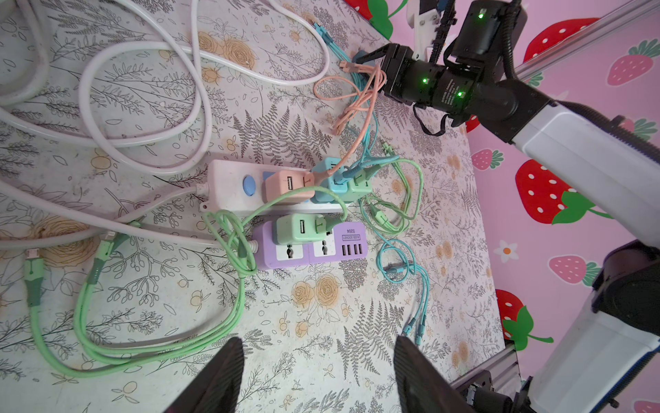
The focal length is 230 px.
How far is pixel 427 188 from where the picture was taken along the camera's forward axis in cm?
53.4

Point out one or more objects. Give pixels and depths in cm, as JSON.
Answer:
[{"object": "green adapter", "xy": [296, 229], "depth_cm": 21.9}, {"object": "white power strip", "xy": [232, 186], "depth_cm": 23.6}, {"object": "purple power strip", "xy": [321, 250], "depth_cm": 28.7}]

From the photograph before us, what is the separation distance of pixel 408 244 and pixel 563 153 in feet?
0.799

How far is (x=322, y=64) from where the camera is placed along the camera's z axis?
0.397 metres

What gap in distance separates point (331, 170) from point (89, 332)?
9.35 inches

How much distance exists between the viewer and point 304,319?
291 mm

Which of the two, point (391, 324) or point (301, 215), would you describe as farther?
point (391, 324)

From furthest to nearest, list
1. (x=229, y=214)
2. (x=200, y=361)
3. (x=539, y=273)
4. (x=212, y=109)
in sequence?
1. (x=539, y=273)
2. (x=212, y=109)
3. (x=200, y=361)
4. (x=229, y=214)

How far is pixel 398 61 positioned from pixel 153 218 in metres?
0.390

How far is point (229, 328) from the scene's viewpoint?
0.722ft

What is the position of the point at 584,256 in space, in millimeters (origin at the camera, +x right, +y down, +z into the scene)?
(654, 90, 567)

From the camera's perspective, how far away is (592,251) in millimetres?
558

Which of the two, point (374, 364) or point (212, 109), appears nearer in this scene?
point (212, 109)

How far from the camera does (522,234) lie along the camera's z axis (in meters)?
0.667

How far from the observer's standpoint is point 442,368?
44.2cm

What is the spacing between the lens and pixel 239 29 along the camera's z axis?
31.2cm

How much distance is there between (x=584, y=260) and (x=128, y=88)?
3.053 ft

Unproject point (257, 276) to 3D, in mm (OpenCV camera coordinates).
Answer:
(-72, 64, 266)
